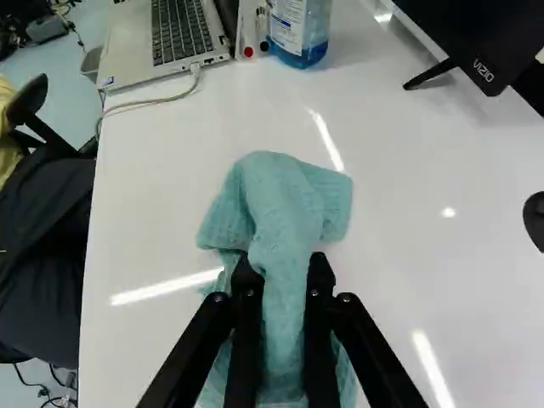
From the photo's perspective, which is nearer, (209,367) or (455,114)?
(209,367)

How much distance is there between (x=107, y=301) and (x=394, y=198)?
0.317 meters

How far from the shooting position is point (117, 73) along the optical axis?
0.328 metres

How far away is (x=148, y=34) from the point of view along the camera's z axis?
1.213ft

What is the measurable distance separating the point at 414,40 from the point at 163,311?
53.5 centimetres

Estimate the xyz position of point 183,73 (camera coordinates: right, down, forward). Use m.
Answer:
(-0.160, -0.230, 0.332)

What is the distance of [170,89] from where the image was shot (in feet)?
1.046

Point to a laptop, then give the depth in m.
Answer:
(173, 38), 0.354 m

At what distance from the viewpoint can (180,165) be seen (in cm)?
26.0

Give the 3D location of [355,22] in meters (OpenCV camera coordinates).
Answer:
(0.139, -0.350, 0.366)

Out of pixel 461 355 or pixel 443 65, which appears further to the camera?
pixel 443 65

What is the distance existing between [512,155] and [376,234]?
0.205 m

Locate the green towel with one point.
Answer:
(284, 221)

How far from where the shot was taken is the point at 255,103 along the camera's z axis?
0.972ft

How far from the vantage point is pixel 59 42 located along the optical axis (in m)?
1.948

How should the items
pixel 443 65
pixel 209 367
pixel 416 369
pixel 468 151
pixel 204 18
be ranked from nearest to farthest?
pixel 209 367, pixel 416 369, pixel 468 151, pixel 443 65, pixel 204 18

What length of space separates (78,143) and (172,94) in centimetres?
161.0

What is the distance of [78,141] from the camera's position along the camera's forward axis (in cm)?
135.4

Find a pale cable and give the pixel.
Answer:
(157, 102)

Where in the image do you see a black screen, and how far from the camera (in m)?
(462, 29), 0.229 m

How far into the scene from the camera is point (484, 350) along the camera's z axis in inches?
6.45
